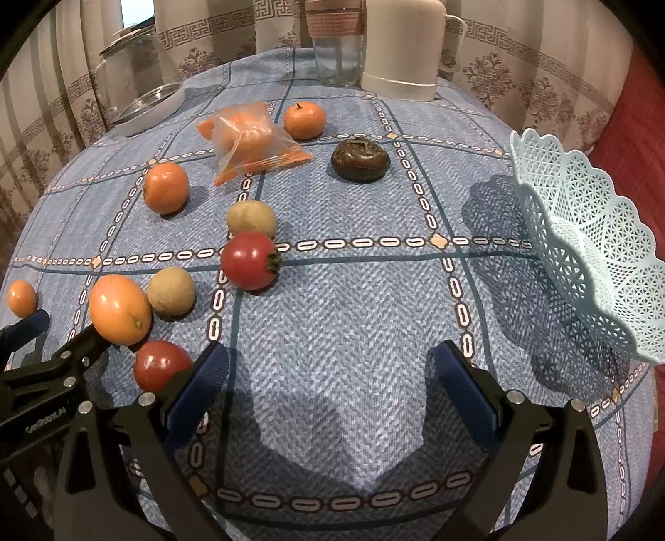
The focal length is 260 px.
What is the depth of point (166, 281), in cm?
10.9
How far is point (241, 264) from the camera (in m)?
0.11
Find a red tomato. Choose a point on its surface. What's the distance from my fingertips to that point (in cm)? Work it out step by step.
Where the fingertips would meet: at (331, 343), depth: about 12.9 cm
Red tomato: at (250, 258), depth: about 11.4 cm
Forward = object depth - fingertip depth = 11.4 - 12.9 = -1.5 cm
Right of the fingertips: about -3.7 cm
Down from the fingertips: about -4.3 cm
Straight-line distance = sqrt(forward^2 + right^2 + down^2) = sqrt((-1.5)^2 + (-3.7)^2 + (-4.3)^2) = 5.9 cm
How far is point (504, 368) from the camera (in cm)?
10.0
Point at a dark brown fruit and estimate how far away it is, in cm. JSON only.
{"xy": [358, 160], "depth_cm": 16.6}
